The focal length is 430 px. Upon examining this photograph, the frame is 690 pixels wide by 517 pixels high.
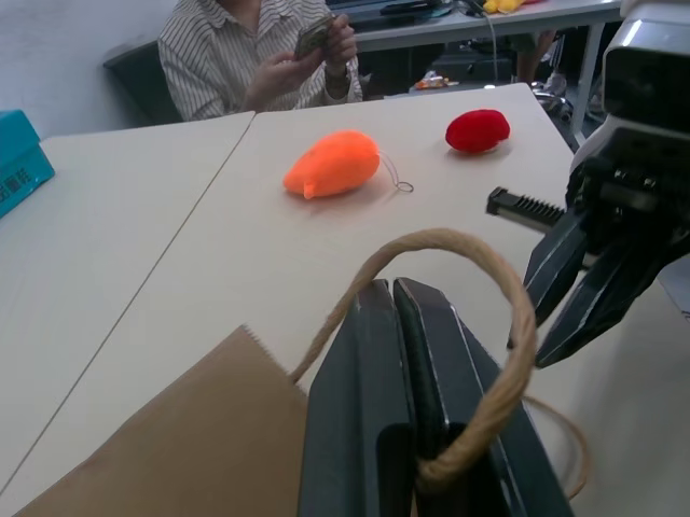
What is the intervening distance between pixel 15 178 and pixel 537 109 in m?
0.739

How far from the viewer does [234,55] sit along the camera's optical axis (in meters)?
0.867

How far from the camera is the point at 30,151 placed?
0.625 meters

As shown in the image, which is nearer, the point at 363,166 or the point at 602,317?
the point at 602,317

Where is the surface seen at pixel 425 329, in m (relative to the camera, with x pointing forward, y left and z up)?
(0.070, -0.013, -0.011)

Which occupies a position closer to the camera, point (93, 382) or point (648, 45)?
point (648, 45)

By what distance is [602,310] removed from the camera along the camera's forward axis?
0.507 ft

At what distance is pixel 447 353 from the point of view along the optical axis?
0.066 m

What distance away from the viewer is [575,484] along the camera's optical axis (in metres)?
0.213

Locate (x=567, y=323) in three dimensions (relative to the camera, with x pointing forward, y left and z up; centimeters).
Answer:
(15.7, -8.2, -2.3)

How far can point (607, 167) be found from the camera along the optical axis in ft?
0.560

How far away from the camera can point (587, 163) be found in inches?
6.89

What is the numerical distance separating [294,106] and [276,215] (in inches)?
19.84

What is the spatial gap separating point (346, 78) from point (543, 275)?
2.554 ft

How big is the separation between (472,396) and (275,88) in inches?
34.06

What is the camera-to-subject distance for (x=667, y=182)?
160 millimetres

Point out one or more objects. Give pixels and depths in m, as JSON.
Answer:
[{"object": "striped shirt", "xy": [259, 55], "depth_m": 0.880}]

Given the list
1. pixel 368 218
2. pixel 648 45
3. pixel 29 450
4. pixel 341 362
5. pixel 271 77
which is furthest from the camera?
pixel 271 77
